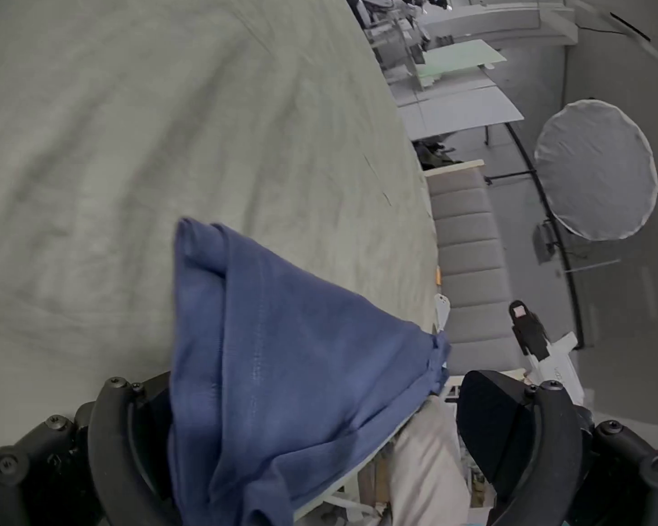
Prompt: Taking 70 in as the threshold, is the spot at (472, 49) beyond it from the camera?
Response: Yes

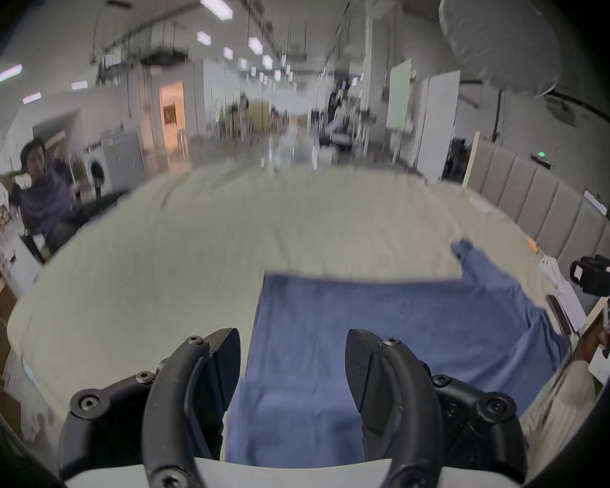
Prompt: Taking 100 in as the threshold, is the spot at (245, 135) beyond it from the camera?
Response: Yes

